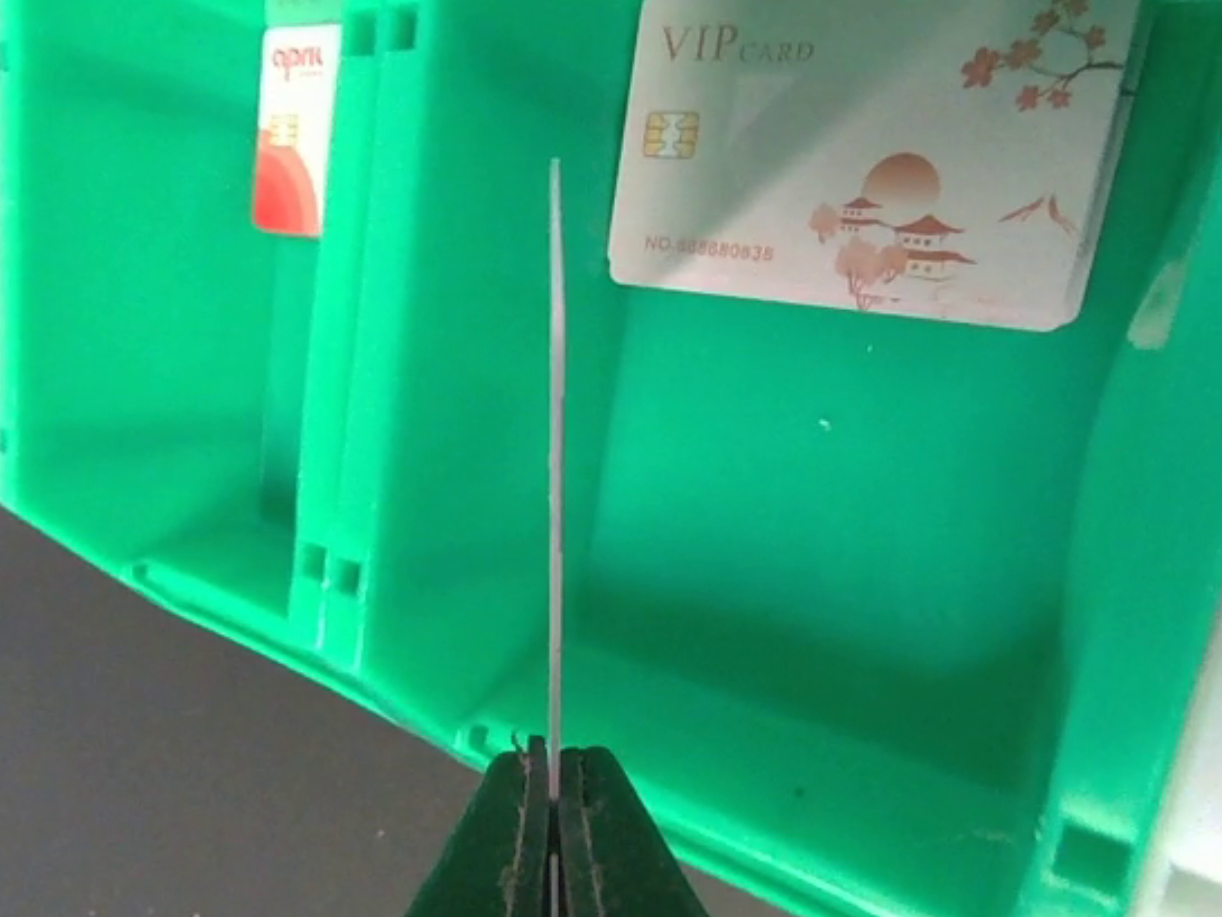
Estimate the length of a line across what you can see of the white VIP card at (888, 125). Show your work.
True span ≈ 8.6 cm
Edge pixels: (629, 96), (1111, 151)
Span in the image = sqrt((1111 - 629)^2 + (151 - 96)^2) = 485 px
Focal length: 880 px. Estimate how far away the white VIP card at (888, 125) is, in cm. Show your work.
Distance from the camera = focal length * true span / span in the image = 880 * 8.6 / 485 = 15.6 cm
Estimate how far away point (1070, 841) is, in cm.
10.1
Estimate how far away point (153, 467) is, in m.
0.246
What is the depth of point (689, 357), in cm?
19.2
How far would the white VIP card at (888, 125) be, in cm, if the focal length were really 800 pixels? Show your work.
Distance from the camera = focal length * true span / span in the image = 800 * 8.6 / 485 = 14.2 cm
